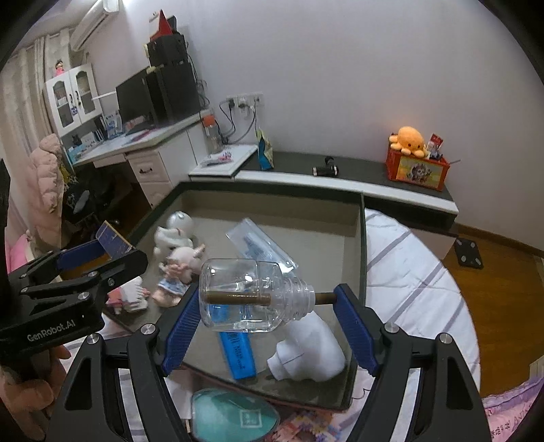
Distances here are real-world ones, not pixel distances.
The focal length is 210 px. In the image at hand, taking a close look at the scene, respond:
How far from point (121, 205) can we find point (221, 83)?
170.8 centimetres

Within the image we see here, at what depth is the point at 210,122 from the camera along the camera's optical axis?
1143mm

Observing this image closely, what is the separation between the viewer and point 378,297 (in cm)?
19.6

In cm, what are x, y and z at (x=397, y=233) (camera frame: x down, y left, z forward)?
(0.1, -18.1, 25.5)

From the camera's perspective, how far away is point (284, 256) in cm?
17.4

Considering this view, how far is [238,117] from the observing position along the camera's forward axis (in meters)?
1.177

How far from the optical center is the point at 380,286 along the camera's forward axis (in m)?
0.205

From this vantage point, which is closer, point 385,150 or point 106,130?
point 385,150

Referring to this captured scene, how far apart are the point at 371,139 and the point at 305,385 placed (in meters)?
1.217

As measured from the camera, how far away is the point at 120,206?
1.894 m

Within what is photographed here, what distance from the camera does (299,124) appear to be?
1.098m

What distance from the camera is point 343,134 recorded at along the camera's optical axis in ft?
3.437

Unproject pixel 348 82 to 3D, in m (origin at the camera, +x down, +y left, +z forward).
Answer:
(-0.790, -0.420, 0.829)

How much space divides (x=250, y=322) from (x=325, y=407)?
0.079 m

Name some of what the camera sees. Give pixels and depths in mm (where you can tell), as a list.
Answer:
- tray (272, 193): 286 mm
- clear bottle (244, 289)
- white bottle (306, 350): 129 mm
- flat blue box (238, 350): 151 mm
- striped sheet (408, 272): 209 mm

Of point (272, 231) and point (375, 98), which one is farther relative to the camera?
point (375, 98)

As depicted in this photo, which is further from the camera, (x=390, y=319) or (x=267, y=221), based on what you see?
(x=267, y=221)

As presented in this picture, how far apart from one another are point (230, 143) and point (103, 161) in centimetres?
93.9
